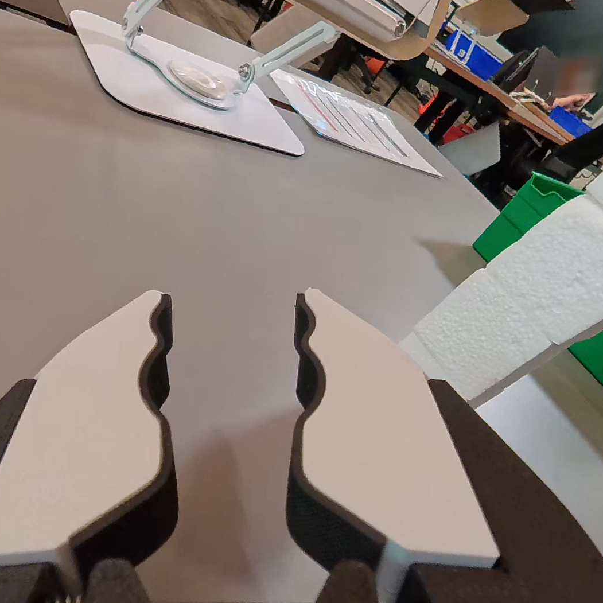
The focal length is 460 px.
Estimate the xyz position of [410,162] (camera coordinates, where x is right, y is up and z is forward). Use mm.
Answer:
(149, 204, 735)

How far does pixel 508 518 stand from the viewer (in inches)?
2.75

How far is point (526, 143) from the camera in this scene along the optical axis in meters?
3.39

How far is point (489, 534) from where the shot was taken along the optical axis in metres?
0.07

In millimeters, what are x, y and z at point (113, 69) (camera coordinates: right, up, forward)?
(-167, 198, 389)

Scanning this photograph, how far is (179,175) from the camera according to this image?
0.34 m

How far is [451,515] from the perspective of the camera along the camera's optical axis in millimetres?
69

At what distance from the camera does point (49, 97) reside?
12.30 inches

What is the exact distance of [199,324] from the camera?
9.68 inches

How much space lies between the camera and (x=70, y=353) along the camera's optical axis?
0.303 feet

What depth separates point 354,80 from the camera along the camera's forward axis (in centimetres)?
476.2

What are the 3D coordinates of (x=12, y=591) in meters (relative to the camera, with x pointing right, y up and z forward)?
(-0.037, -0.036, 0.051)
